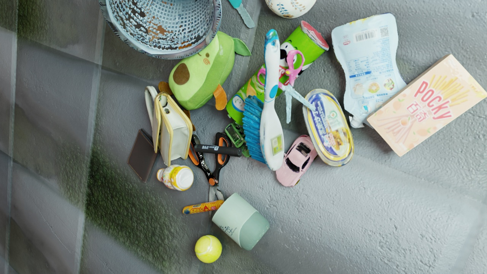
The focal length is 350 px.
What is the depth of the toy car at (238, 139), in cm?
77.5
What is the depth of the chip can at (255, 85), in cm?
69.4
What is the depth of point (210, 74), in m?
0.738
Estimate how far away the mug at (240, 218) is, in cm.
77.6
